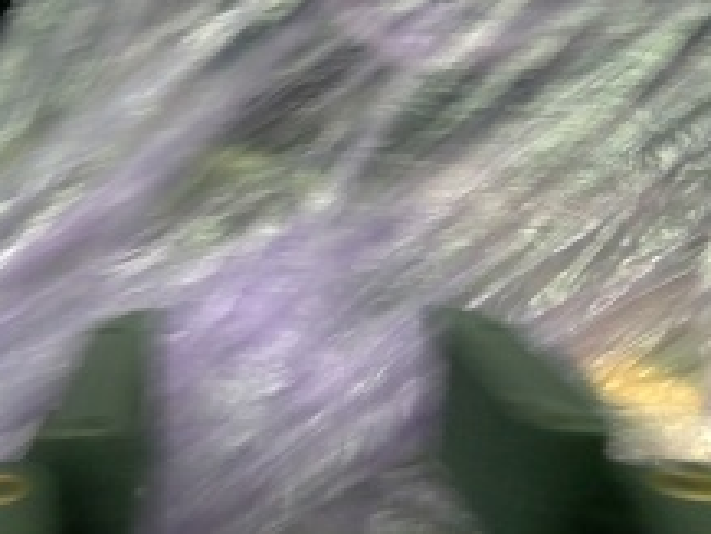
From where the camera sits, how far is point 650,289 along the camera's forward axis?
11.9 centimetres

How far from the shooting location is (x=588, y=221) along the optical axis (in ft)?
0.40

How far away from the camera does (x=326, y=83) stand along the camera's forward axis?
13.4 cm

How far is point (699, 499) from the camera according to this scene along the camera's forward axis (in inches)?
2.67

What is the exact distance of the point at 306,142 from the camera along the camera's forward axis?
0.13 metres

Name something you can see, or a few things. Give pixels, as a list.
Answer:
- bag film (326, 244)

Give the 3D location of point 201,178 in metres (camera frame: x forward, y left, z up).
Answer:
(0.123, 0.027, 0.015)

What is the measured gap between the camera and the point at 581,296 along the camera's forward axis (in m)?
0.12

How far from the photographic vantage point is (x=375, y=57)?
0.448ft

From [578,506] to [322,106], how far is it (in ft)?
0.28

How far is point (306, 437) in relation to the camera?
9.8cm

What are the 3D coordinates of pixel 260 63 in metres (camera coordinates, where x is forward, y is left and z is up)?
(0.129, 0.017, 0.037)

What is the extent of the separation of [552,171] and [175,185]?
0.206 ft

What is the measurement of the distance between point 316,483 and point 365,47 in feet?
0.26
